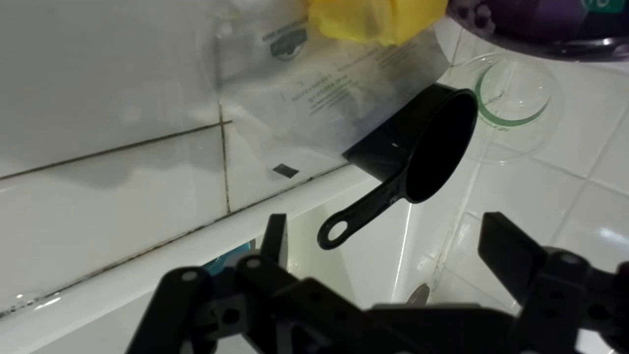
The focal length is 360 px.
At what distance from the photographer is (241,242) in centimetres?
22.4

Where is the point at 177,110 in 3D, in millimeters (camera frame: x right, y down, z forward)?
(-62, -30, 159)

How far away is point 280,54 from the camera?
0.599 feet

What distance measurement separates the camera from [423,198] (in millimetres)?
240

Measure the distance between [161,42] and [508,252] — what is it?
15.6 cm

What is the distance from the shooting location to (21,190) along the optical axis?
0.131 m

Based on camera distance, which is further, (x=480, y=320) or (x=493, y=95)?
(x=493, y=95)

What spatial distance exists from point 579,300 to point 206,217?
167mm

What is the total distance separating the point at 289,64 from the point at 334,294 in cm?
13.2

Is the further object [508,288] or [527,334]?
[508,288]

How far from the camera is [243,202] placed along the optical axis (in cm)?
21.3

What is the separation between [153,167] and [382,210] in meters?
0.123

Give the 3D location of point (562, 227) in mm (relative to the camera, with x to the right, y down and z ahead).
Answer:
(293, 57, 432)

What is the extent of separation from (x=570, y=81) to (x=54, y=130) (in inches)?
17.60

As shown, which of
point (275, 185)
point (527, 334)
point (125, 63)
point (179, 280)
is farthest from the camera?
point (275, 185)

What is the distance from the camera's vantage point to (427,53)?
0.218 m

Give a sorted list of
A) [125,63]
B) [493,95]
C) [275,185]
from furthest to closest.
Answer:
[493,95] > [275,185] > [125,63]

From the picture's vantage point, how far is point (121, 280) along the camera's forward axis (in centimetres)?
17.6

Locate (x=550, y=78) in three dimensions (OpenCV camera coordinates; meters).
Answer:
(0.252, -0.110, 0.390)

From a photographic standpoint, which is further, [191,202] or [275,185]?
[275,185]

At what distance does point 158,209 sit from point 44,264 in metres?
0.049

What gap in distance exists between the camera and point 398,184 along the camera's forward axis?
205 millimetres

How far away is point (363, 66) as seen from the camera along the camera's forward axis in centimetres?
20.8
